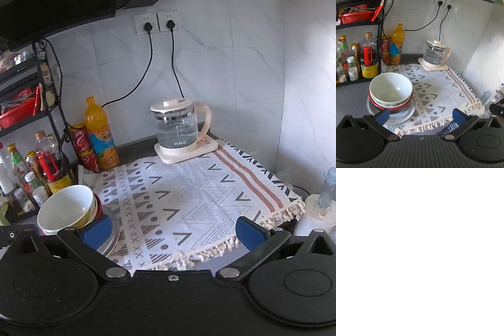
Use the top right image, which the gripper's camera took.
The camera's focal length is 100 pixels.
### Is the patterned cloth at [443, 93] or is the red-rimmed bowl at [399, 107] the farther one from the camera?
The patterned cloth, it's more distant.

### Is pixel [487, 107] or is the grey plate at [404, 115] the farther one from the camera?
Pixel [487, 107], it's more distant.

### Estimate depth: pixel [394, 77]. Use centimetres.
The depth is 38.7cm.

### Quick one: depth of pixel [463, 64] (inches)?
45.8in.

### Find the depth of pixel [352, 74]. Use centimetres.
That's 42.1cm.

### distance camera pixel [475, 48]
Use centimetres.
That's 103.9cm.

